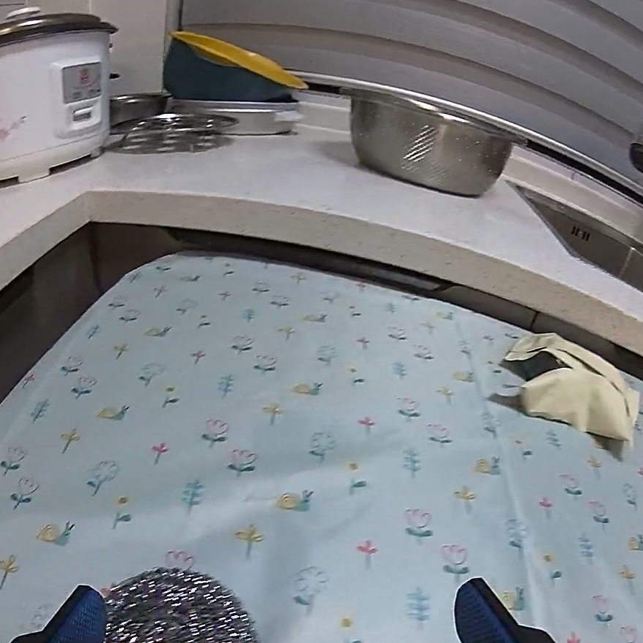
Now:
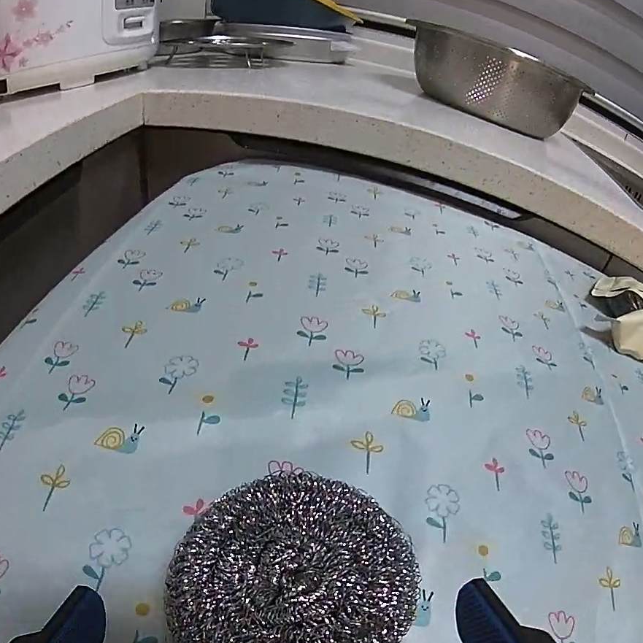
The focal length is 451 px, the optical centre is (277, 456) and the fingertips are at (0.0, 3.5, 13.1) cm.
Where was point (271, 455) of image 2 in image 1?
[170, 546]
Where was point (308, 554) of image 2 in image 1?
[170, 630]
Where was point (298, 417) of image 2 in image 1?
[194, 514]
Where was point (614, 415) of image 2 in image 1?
[510, 483]
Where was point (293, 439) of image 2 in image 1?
[187, 533]
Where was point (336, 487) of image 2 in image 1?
[198, 580]
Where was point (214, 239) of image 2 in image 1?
[143, 344]
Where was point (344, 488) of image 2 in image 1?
[204, 580]
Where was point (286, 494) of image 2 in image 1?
[160, 585]
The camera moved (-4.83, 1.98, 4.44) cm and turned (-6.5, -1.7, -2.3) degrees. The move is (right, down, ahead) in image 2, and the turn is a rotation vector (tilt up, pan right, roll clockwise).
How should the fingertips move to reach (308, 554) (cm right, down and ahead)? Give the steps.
In image 1: (170, 630)
Lens distortion: too large to triangulate
Estimated depth ≈ 12.7 cm
Right of the camera = (x − centre x) × depth / focal length = (308 − 277) × 12.7 / 451 = 0.9 cm
Down from the camera = (y − centre y) × depth / focal length = (554 − 456) × 12.7 / 451 = 2.8 cm
Offset = (right, down, depth) − fingertips = (0.9, 2.8, 12.7) − (0.0, 3.5, 13.1) = (0.9, -0.7, -0.4) cm
Between the fingers? yes
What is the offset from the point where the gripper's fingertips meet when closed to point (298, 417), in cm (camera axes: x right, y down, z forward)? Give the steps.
In image 1: (194, 514)
Lens distortion: small
With the camera's turn undone = (194, 514) rotated by (6.5, 1.7, 2.3) degrees = (207, 459)
Parallax in x = 207 − 298 = -91 px
Pixels from centre = 207 − 277 = -70 px
Depth = (focal length × move right − pixels from centre × move ahead) / parallax = (451 × (-4.83) − (-70) × 4.44) / (-91) = (-2178.33 − (-310.8)) / (-91) = -1867.53 / (-91) = 20.5 cm
Right of the camera = (x − centre x) × depth / focal length = (298 − 277) × 20.5 / 451 = 1.0 cm
Down from the camera = (y − centre y) × depth / focal length = (417 − 456) × 20.5 / 451 = -1.8 cm
Offset = (right, down, depth) − fingertips = (1.0, -1.8, 20.5) − (0.0, 3.5, 13.1) = (1.0, -5.3, 7.4) cm
Between the fingers? no
